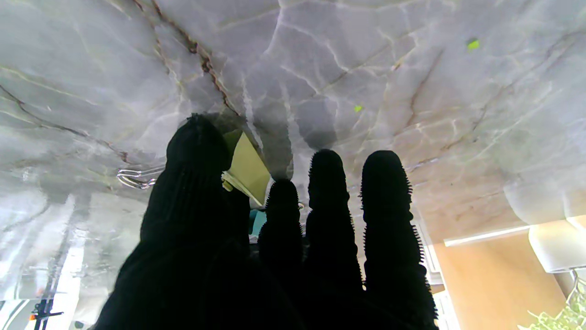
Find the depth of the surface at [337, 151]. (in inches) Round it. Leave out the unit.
6
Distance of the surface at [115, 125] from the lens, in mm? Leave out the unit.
107
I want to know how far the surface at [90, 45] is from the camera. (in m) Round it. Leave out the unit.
0.07
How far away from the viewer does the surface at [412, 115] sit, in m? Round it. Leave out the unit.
0.12
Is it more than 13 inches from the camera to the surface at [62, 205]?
Nope.
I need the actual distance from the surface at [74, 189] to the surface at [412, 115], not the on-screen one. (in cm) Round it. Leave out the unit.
20
